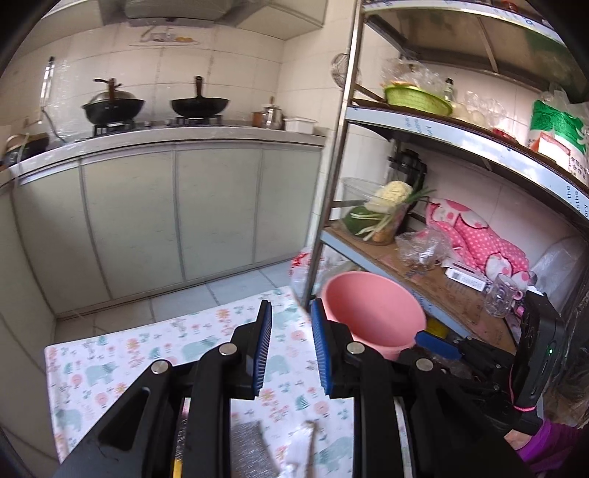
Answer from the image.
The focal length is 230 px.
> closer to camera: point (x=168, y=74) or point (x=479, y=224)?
Point (x=479, y=224)
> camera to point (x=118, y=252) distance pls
750 millimeters
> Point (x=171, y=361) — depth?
284 millimeters
